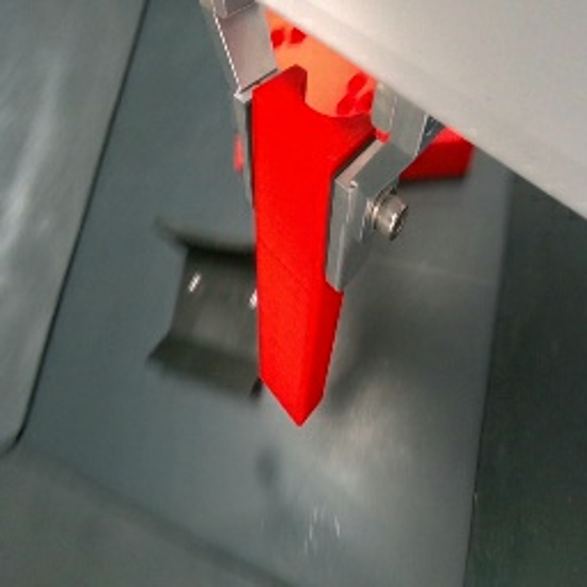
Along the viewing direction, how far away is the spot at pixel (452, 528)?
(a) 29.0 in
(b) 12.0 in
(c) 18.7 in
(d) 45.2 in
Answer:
b
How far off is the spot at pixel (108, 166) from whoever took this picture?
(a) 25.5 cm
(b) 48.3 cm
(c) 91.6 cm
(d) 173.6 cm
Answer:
b
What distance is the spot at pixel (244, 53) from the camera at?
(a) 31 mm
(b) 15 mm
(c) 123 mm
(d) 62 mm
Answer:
c
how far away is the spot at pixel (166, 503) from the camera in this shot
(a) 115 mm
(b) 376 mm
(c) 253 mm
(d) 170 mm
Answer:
b
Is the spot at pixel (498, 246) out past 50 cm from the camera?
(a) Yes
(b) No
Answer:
b
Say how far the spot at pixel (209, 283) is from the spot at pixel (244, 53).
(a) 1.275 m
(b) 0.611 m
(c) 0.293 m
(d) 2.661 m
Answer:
c
